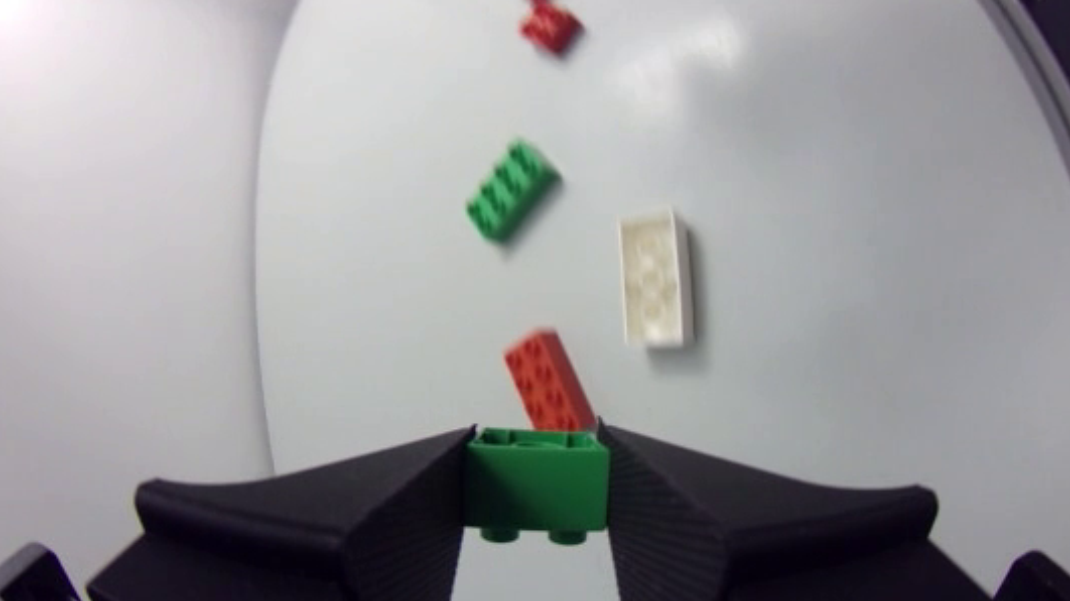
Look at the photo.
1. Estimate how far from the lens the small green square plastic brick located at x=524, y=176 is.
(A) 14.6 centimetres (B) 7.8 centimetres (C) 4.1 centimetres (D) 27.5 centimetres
(D) 27.5 centimetres
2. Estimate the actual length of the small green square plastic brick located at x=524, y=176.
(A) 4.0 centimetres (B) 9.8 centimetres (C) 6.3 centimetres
(C) 6.3 centimetres
